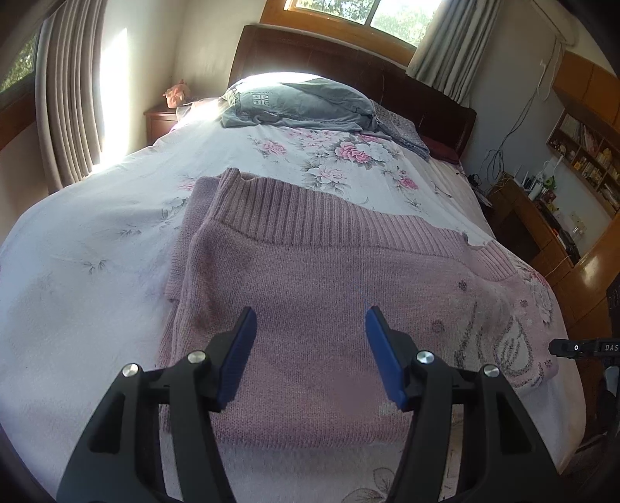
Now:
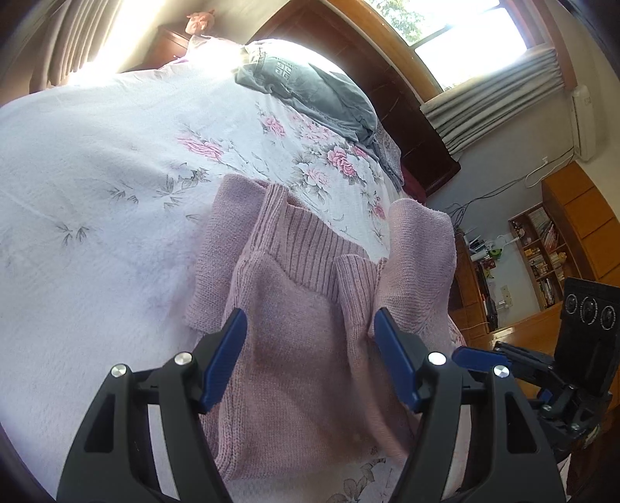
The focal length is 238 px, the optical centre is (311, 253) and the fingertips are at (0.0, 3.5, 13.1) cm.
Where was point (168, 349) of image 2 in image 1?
[155, 321]
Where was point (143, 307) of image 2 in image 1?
[141, 297]
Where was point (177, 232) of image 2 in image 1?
[167, 241]
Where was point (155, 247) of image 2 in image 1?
[152, 255]
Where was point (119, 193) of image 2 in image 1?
[126, 232]
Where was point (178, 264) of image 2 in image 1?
[167, 261]
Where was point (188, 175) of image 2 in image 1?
[179, 203]
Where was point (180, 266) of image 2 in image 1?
[167, 261]
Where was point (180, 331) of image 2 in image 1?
[166, 307]
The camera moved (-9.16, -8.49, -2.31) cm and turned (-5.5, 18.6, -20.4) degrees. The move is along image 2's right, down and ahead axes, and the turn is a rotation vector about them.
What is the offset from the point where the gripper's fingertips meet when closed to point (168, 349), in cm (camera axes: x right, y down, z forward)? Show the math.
Match in image 1: (155, 321)
Lens distortion: too large to triangulate
Depth ≈ 14.2 cm
Right of the camera ≈ -10.6 cm
Down from the camera ≈ 7.1 cm
Offset = (right, down, depth) − fingertips = (-10.6, 7.1, 14.2) − (0.0, 3.5, 13.1) = (-10.6, 3.6, 1.1) cm
Is that point where the fingertips would close? no
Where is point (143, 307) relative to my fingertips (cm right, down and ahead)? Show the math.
Match in image 1: (141, 297)
Lens distortion: too large to triangulate
Depth ≈ 14.8 cm
Right of the camera ≈ -13.1 cm
Down from the camera ≈ 4.2 cm
Offset = (right, down, depth) − fingertips = (-13.1, 4.2, 14.8) − (0.0, 3.5, 13.1) = (-13.1, 0.7, 1.7) cm
Is that point where the fingertips would close? no
